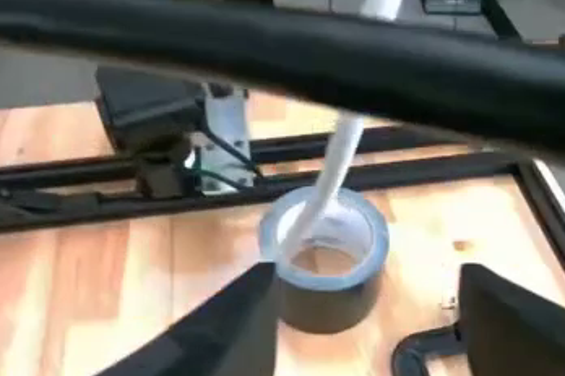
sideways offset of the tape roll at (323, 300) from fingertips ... Left: 0.4 in.
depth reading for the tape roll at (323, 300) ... 15.9 in.
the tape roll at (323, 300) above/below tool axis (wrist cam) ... Down: 6.4 in.
